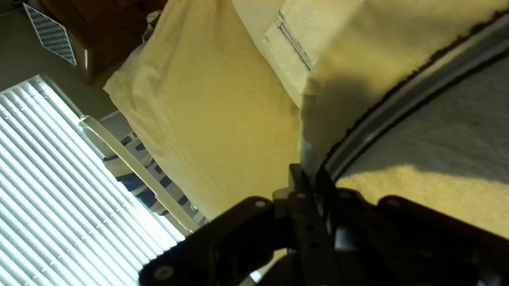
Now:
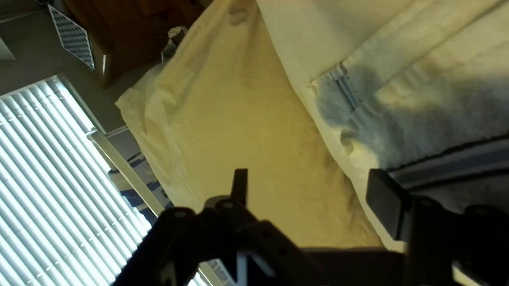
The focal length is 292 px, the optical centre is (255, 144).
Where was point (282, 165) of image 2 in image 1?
[255, 118]
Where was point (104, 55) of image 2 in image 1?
[85, 50]
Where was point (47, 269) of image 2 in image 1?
[51, 263]
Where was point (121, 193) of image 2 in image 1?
[117, 179]
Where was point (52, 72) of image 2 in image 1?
[34, 72]
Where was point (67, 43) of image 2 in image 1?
[47, 42]
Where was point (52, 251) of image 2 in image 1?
[54, 246]
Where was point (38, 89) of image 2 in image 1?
[22, 90]
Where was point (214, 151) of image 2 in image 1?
[198, 115]
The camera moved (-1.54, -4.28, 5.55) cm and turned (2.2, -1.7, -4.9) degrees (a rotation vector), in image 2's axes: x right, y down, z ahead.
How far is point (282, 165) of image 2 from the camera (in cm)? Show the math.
In image 1: (255, 118)
Lens distortion: small
Corrected for the turn = (255, 118) rotated by (-2.2, 1.7, 4.9) degrees = (265, 130)
Disparity in y = 130 - 165 = -35 px
Pixels from centre = 130 - 144 = -14 px
Depth = (focal length · move down - pixels from centre · move ahead) / disparity = (292 · (-4.28) - (-14) · 5.55) / (-35) = (-1249.76 - (-77.7)) / (-35) = -1172.06 / (-35) = 33.5 cm
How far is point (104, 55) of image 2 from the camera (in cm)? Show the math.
In image 1: (85, 50)
Lens distortion: small
Corrected for the turn = (85, 50) rotated by (-2.2, 1.7, 4.9) degrees = (106, 50)
Disparity in y = 50 - 55 = -5 px, too small to triangulate
Depth by eye ≈ 147.0 cm
